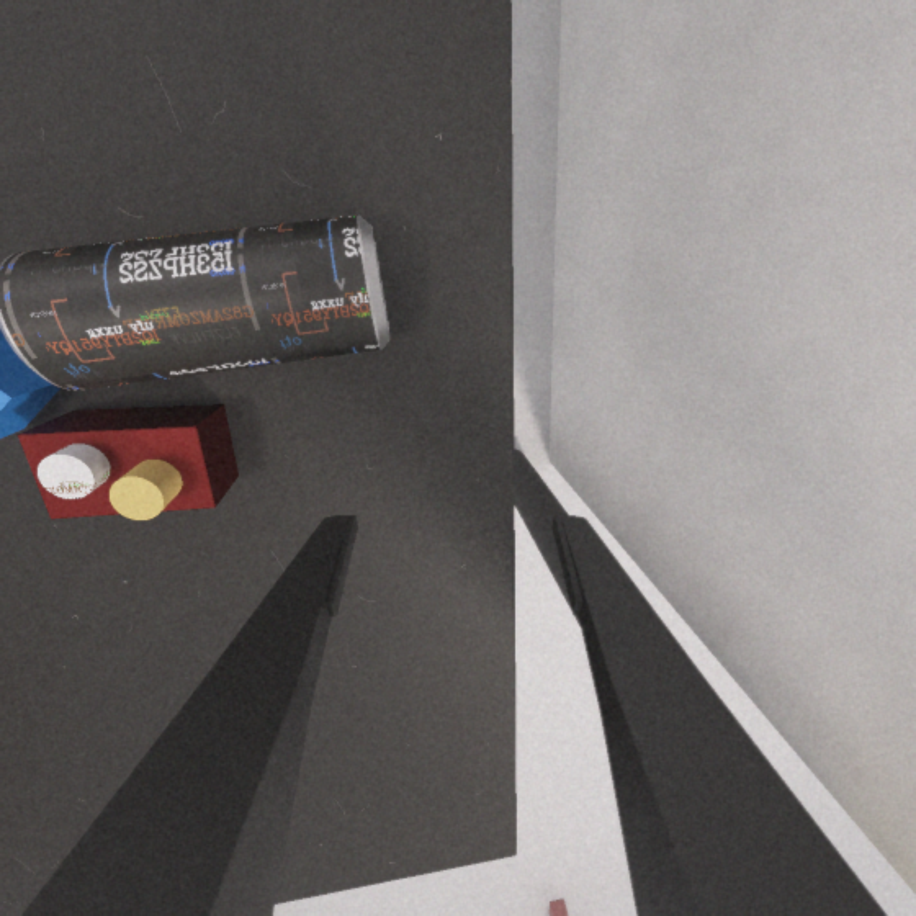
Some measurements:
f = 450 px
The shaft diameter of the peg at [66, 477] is 0.020 meters.
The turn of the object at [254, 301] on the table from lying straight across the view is 6 deg.
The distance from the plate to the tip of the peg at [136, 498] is 0.018 meters.
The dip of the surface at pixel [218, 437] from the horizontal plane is 90 deg.
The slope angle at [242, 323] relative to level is 15 deg.
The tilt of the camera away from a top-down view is 24 deg.
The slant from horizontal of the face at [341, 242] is 38 deg.
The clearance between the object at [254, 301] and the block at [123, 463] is 0.016 meters.
